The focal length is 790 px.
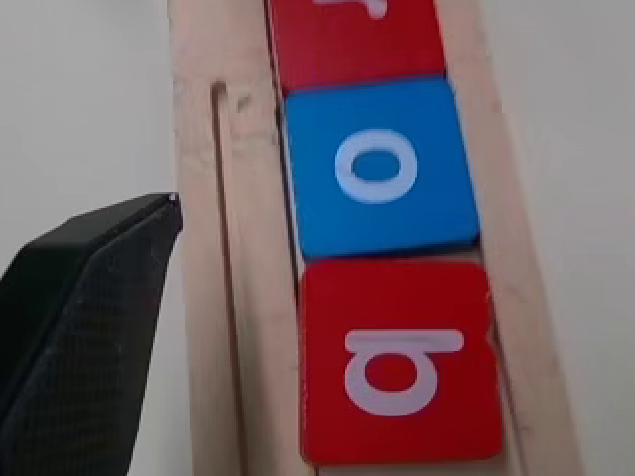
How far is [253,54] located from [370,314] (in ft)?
0.167

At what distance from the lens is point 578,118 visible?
0.139m

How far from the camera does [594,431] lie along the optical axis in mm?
127

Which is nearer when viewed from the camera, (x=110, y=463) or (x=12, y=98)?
(x=110, y=463)

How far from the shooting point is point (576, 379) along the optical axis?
0.129m

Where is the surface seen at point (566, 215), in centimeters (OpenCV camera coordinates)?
(4.4, -0.4, 13.5)

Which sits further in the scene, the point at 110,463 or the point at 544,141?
the point at 544,141

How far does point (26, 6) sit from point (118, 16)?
1.8 cm

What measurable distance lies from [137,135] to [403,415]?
6.7cm

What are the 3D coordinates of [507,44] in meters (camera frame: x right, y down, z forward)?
(0.036, -0.036, 0.143)

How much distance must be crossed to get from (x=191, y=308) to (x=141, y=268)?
0.039 m

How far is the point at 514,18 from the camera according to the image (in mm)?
144

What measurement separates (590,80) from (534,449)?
6.7 cm

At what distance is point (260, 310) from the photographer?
5.02 inches

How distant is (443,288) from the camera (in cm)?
12.2

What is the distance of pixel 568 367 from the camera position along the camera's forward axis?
0.129 meters

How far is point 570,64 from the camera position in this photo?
0.142 metres

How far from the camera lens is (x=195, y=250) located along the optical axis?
13.0 cm

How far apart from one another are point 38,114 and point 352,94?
57mm

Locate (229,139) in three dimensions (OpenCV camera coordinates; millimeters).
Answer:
(-15, -17, 135)

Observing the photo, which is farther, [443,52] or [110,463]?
[443,52]
